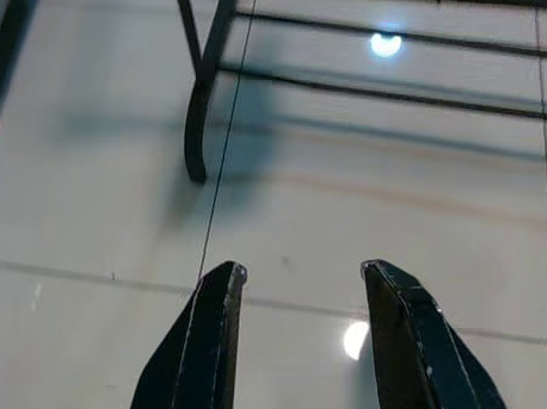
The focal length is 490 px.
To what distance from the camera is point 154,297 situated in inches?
30.15

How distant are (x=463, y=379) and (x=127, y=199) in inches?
31.65

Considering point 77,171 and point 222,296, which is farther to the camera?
point 77,171

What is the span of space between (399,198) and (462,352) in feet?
2.48

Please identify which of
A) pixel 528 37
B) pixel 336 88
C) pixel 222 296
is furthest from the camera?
pixel 528 37

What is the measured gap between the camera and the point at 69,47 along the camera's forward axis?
93.7 centimetres

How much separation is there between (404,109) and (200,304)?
0.83 meters

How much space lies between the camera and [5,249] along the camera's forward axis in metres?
0.81

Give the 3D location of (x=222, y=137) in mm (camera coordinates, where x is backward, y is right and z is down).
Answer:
(-858, -88, -117)

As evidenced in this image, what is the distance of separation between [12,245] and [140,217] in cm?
21.7

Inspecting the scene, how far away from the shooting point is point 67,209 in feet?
2.71

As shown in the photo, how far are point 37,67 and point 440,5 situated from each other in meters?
0.78

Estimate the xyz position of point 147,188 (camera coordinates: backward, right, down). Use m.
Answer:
(-0.831, -0.214, -0.026)

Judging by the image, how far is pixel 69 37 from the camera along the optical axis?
945mm

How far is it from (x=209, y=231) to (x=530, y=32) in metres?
0.70

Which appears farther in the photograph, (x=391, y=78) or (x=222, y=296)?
(x=391, y=78)

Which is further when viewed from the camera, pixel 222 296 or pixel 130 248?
pixel 130 248

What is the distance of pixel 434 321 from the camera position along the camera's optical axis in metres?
0.08

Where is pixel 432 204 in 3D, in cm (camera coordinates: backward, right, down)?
(-80.2, 26.4, 0.0)

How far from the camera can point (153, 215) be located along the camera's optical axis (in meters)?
0.81

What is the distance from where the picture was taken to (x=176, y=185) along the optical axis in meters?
0.83

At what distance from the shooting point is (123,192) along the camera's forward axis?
0.83 meters

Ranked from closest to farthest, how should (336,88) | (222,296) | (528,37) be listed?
(222,296) < (336,88) < (528,37)
